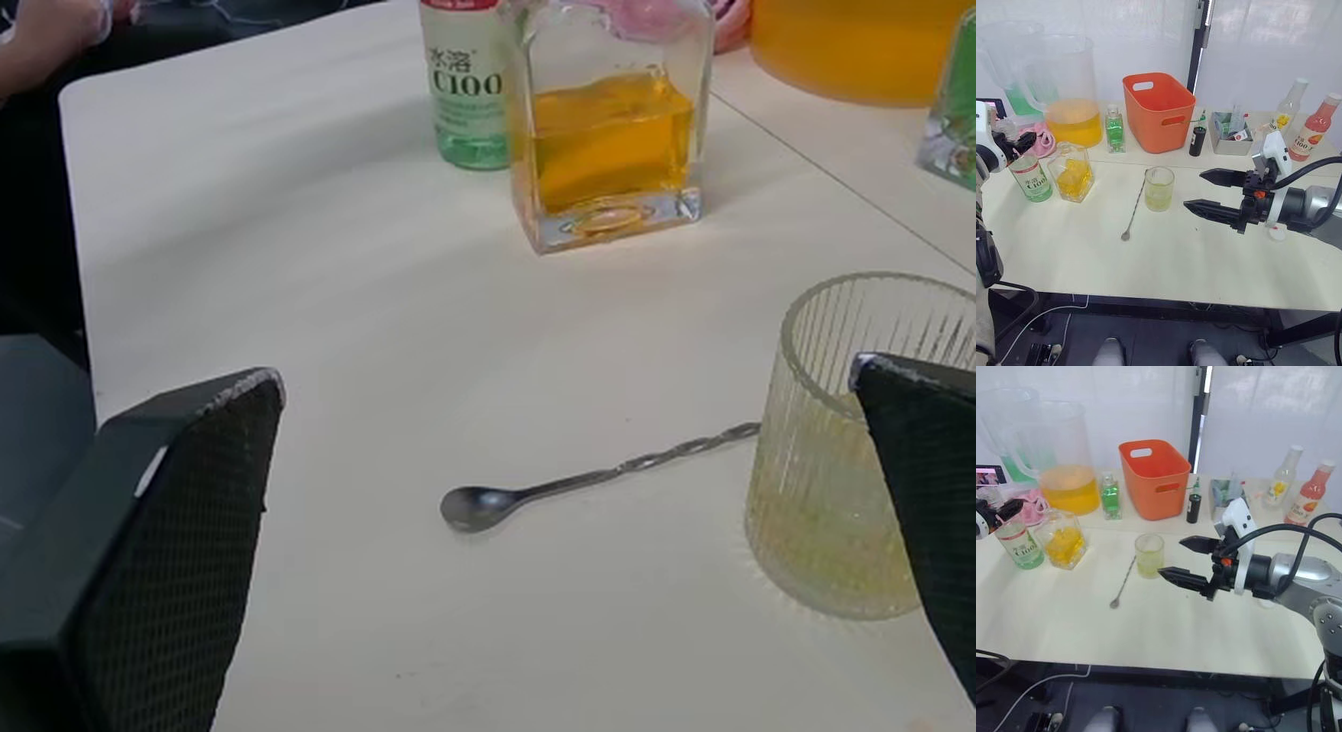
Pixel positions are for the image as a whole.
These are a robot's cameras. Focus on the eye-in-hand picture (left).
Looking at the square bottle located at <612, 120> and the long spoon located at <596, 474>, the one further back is the square bottle.
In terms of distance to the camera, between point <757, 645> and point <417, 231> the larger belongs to point <417, 231>.
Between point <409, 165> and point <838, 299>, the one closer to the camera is point <838, 299>.
